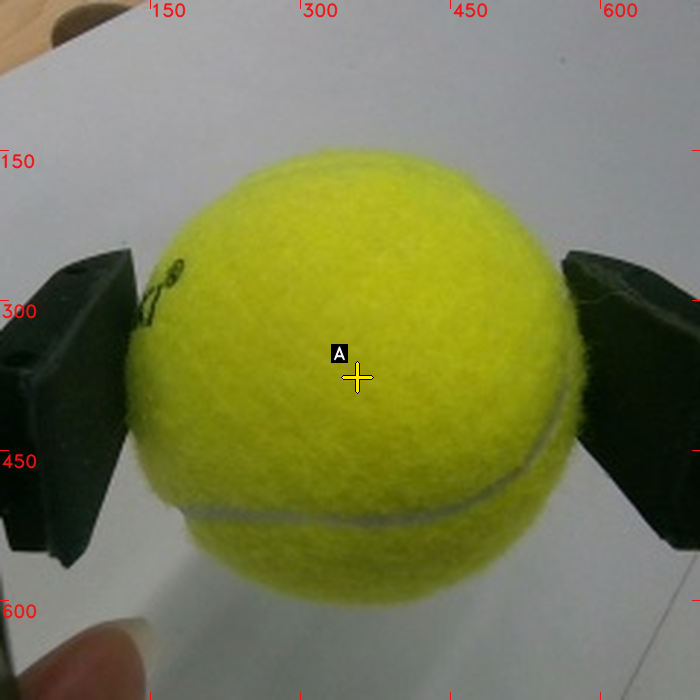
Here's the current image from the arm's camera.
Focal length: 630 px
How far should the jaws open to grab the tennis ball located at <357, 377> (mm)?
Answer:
About 70 mm.
